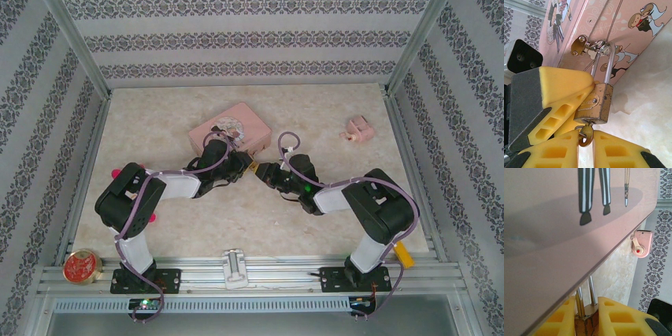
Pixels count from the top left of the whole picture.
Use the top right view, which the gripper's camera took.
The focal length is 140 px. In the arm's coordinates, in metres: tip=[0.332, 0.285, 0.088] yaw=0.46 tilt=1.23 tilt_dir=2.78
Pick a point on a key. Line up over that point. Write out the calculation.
Key: pixel (585, 135)
Spot straight below the gripper: (660, 134)
Offset right in the image ~ 0.003 m
Offset up in the image ~ 0.001 m
Image right, in the arm's axes = (cos(yaw), sin(yaw)) = (cos(0.46), sin(0.46)) = (0.896, 0.444)
Image up, in the arm's axes = (-sin(yaw), cos(yaw)) = (-0.444, 0.896)
Move = offset right * image right + offset up * image up = 0.003 * (0.896, 0.444) + 0.001 * (-0.444, 0.896) = (0.002, 0.002) m
Target = tip + move = (0.332, 0.285) + (0.002, 0.002) = (0.334, 0.287) m
Distance to move = sqrt(0.002**2 + 0.002**2) = 0.003 m
Already lined up (within 0.02 m)? 0.003 < 0.02, so yes
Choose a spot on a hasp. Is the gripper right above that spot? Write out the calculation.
Hasp: pixel (585, 44)
Spot straight below the gripper: (660, 134)
Offset right in the image ~ -0.007 m
Offset up in the image ~ 0.077 m
Image right, in the arm's axes = (cos(yaw), sin(yaw)) = (cos(0.46), sin(0.46)) = (0.896, 0.444)
Image up, in the arm's axes = (-sin(yaw), cos(yaw)) = (-0.444, 0.896)
Move = offset right * image right + offset up * image up = -0.007 * (0.896, 0.444) + 0.077 * (-0.444, 0.896) = (-0.040, 0.066) m
Target = tip + move = (0.332, 0.285) + (-0.040, 0.066) = (0.292, 0.351) m
Distance to move = sqrt((-0.040)**2 + 0.066**2) = 0.077 m
Lined up (within 0.02 m)? 0.077 >= 0.02, so no
